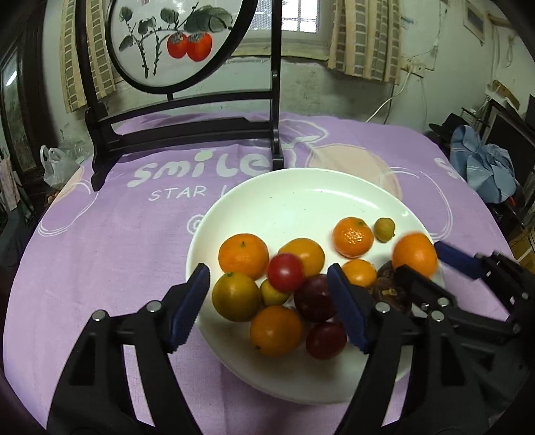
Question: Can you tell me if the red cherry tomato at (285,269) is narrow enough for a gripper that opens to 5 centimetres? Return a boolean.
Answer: True

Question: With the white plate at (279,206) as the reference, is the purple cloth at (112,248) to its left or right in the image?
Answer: Left.

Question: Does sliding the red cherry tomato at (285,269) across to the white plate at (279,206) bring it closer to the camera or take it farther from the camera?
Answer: Farther.

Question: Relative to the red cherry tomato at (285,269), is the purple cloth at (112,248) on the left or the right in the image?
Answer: Left.

